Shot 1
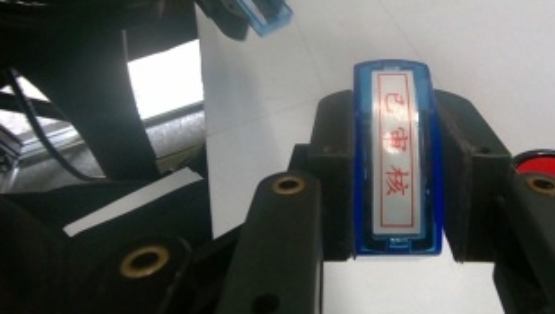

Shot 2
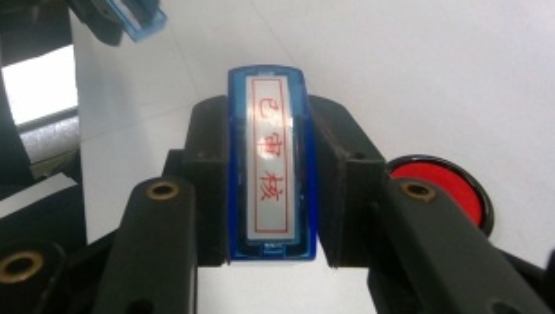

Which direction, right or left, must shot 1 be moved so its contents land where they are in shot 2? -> left
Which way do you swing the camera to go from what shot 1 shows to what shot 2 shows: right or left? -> right
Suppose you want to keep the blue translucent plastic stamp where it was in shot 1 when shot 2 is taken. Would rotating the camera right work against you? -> yes
